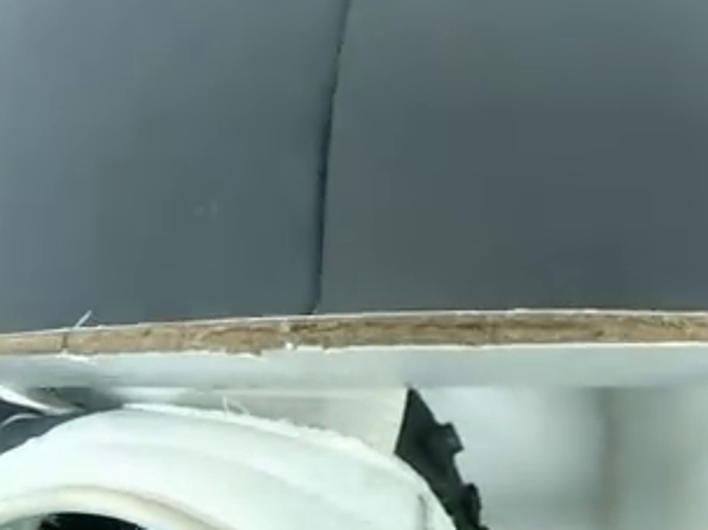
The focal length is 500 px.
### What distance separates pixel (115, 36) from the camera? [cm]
24.2 cm

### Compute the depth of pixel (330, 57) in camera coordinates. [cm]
20.3 cm

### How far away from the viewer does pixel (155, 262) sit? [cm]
20.1 cm

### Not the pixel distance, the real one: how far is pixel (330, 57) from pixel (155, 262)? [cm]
11.2 cm

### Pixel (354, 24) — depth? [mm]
205 mm

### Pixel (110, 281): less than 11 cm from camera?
No

